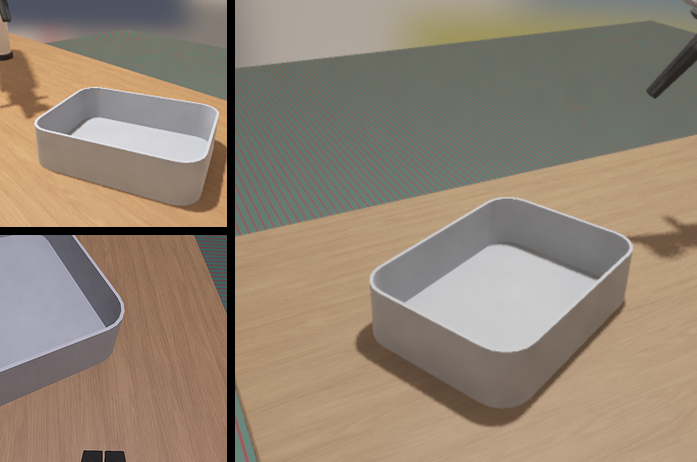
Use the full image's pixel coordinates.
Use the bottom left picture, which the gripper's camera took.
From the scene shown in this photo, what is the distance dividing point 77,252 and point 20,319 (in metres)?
0.116

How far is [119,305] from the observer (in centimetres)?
33.0

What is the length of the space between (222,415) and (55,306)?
0.255m

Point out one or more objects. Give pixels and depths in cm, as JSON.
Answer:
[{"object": "bin", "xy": [26, 315], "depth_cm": 37.8}]

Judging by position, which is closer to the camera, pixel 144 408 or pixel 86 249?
pixel 144 408

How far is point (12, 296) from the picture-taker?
15.41 inches

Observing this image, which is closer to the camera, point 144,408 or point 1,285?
point 144,408

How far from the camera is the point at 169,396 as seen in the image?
0.351 m

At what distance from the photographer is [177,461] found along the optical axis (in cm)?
31.1

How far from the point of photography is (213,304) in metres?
0.447

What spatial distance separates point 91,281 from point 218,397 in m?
0.218

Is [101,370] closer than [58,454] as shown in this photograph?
No

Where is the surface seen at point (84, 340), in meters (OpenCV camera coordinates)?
(-0.030, -0.008, 0.292)

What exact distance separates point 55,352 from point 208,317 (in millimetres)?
254

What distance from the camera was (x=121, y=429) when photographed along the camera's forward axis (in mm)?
319

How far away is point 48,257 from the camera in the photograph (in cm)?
44.4

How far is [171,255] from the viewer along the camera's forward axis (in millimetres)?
497

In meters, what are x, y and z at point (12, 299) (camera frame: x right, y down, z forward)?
(-0.138, -0.066, 0.389)
